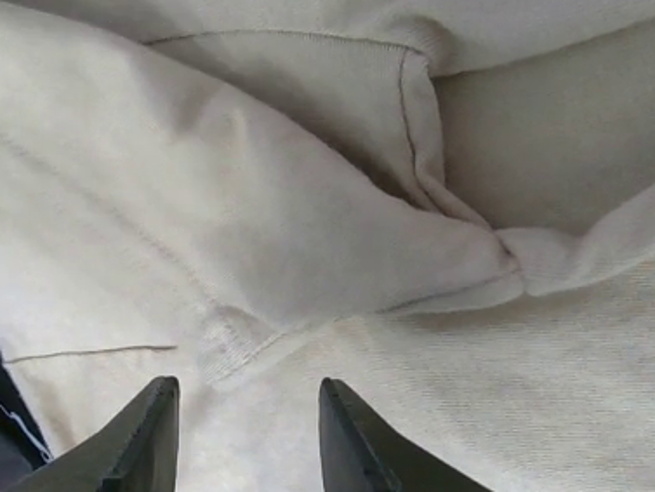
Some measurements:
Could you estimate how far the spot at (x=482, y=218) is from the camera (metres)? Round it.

0.14 metres

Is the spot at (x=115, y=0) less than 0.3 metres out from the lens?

yes

